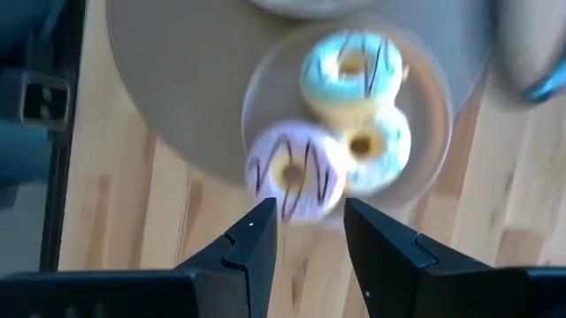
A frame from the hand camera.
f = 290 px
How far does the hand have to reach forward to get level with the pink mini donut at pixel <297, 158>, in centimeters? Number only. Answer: 12.3
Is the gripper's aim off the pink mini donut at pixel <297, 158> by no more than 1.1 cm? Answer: no
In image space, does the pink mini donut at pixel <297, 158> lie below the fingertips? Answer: no
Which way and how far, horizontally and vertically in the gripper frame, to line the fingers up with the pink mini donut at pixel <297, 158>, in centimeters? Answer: 0.2 left / 2.4 down
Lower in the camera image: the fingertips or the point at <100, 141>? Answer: the fingertips
